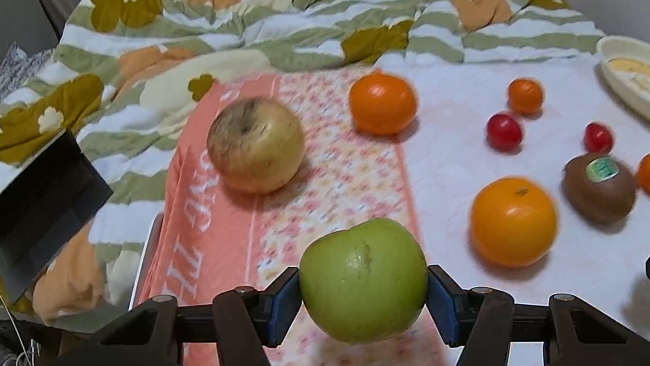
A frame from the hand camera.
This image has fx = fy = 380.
How about the green apple located at (x=364, y=281), does it exceed 99 millimetres across?
Answer: no
The brownish apple located at (x=255, y=145): how wide? Reply in plain English.
Answer: The brownish apple located at (x=255, y=145) is roughly 68 millimetres across.
From where the camera stands, is the orange floral cloth located at (x=215, y=242) or the green apple located at (x=364, y=281) closer? Reply in plain English.
Answer: Of the green apple located at (x=364, y=281) and the orange floral cloth located at (x=215, y=242), the one nearer the lens is the green apple.
What is the Euclidean distance between the striped flowered quilt located at (x=290, y=26) and the orange floral cloth located at (x=215, y=242)? Reply in plain English.
Answer: A straight line from the striped flowered quilt located at (x=290, y=26) to the orange floral cloth located at (x=215, y=242) would be 741 millimetres long.
